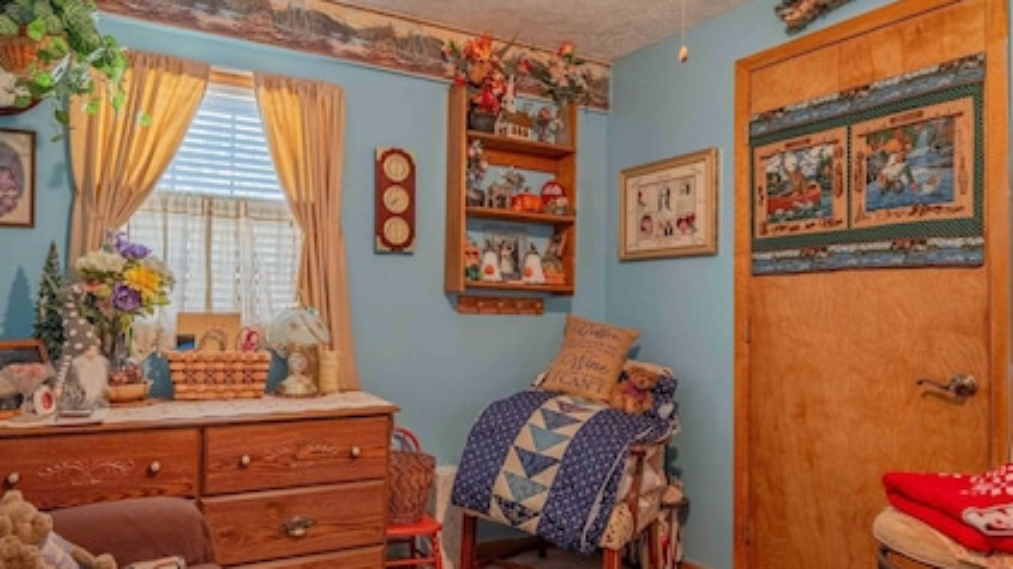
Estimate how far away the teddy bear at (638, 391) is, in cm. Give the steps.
Endpoints: (644, 363), (630, 413)
True size: about 23.6 cm
Size in pixels = sqrt((644 - 630)^2 + (413 - 363)^2) = 52 px
Focal length: about 670 px
Distance = focal length * true size / size in pixels = 670 * 23.6 / 52 = 304.1 cm
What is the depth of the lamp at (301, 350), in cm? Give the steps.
Endpoints: (297, 304), (297, 396)
True size: about 38.1 cm
Size in pixels = 396 - 304 = 92 px
Distance = focal length * true size / size in pixels = 670 * 38.1 / 92 = 277.5 cm
